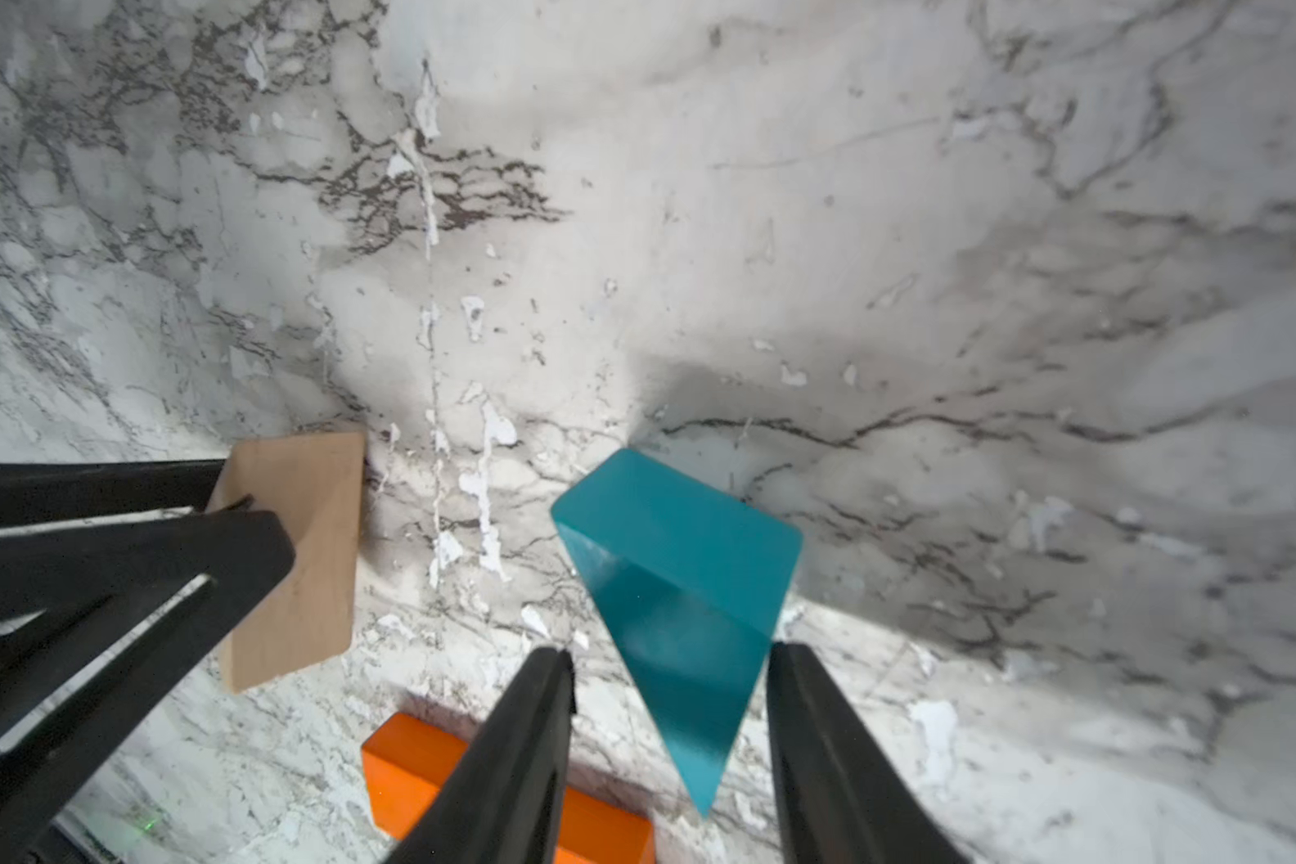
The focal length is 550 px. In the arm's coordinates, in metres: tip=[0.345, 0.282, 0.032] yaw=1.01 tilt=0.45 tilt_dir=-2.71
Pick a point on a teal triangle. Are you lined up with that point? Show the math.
Teal triangle: pixel (672, 589)
Where the gripper would land: (658, 684)
Gap right in the picture ≈ 0.004 m
Gap up in the picture ≈ 0.022 m
Picture right, in the arm's axes = (cos(yaw), sin(yaw)) = (cos(1.01), sin(1.01)) = (0.532, 0.847)
Picture up, in the arm's axes = (-sin(yaw), cos(yaw)) = (-0.847, 0.532)
Move = gap right × picture right + gap up × picture up = 0.004 × (0.532, 0.847) + 0.022 × (-0.847, 0.532) = (-0.017, 0.015) m
Goal = tip + move = (0.345, 0.282) + (-0.017, 0.015) = (0.328, 0.297) m
Distance to move = √((-0.017)² + 0.015²) = 0.023 m
Lined up (within 0.02 m)? 0.023 ≥ 0.02, so no
